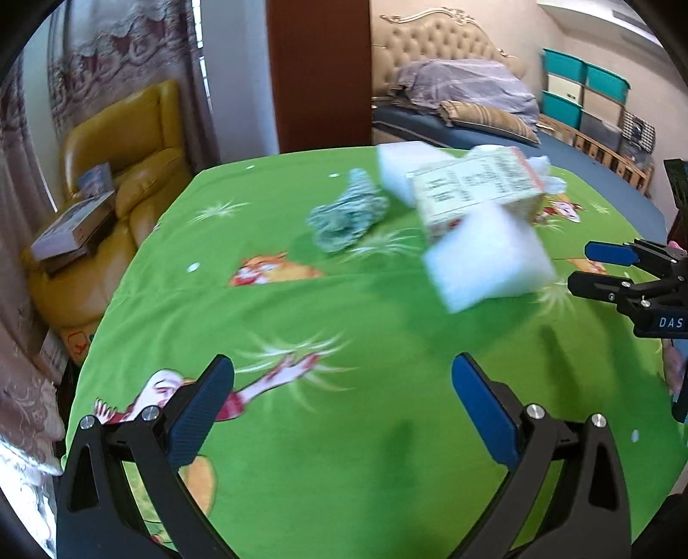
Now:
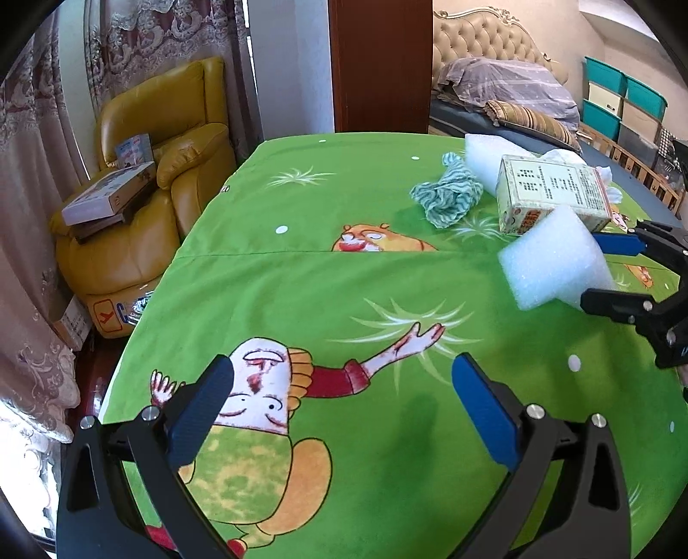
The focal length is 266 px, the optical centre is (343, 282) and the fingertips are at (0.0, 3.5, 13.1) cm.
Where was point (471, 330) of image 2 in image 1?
[348, 357]
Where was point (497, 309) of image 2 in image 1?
[385, 332]
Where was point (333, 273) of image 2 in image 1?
[226, 307]
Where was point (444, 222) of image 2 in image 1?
[337, 245]
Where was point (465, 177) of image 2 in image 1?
[362, 194]
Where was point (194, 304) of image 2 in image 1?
[124, 340]
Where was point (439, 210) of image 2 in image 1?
[332, 233]
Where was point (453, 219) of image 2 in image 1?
[349, 240]
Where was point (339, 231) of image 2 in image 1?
[239, 264]
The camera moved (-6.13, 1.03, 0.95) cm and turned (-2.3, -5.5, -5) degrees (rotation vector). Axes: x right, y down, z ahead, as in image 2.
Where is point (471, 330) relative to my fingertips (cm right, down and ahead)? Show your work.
Same point in image 1: (348, 357)
Lens distortion: too large to triangulate
Depth ≈ 14.1 cm
Right of the camera ≈ 7.5 cm
Down from the camera ≈ 2.8 cm
From the fingertips = (right, down, depth) − fingertips = (7.5, 2.8, 14.1) − (0.0, 3.5, 13.1) = (7.5, -0.7, 1.0) cm
Would closing now pinch that exact spot? no
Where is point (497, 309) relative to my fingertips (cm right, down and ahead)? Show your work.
Same point in image 1: (385, 332)
Lens distortion: too large to triangulate
Depth ≈ 14.8 cm
Right of the camera ≈ 9.8 cm
Down from the camera ≈ 1.7 cm
From the fingertips = (right, down, depth) − fingertips = (9.8, 1.7, 14.8) − (0.0, 3.5, 13.1) = (9.8, -1.8, 1.7) cm
Would closing now pinch that exact spot? no
